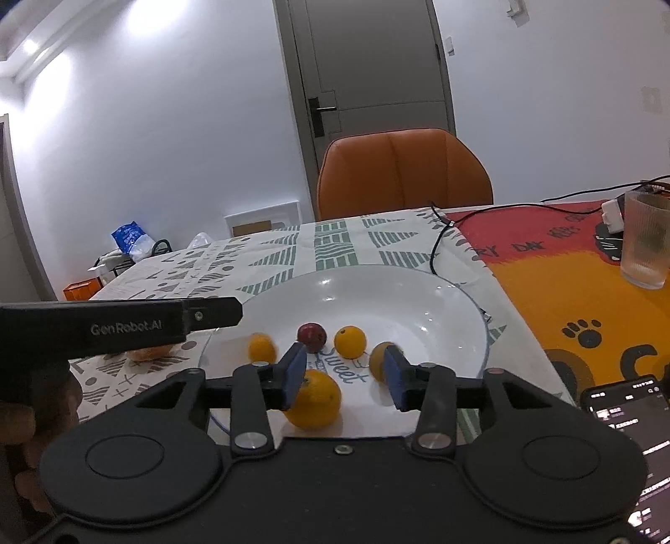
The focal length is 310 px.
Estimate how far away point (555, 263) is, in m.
0.324
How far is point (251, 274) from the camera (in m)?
0.414
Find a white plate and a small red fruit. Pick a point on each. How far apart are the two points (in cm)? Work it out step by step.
White plate: at (415, 310), depth ≈ 25.3 cm
Small red fruit: at (313, 335), depth ≈ 23.8 cm
Gap across the image ≈ 8.5 cm
Depth gap = 25.3 - 23.8 = 1.5 cm
Distance = √(gap across the image² + depth gap²) = √(8.5² + 1.5²) = 8.6 cm
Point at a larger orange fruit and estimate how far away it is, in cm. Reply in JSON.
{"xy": [317, 403], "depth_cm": 16.7}
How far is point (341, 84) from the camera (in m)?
1.465
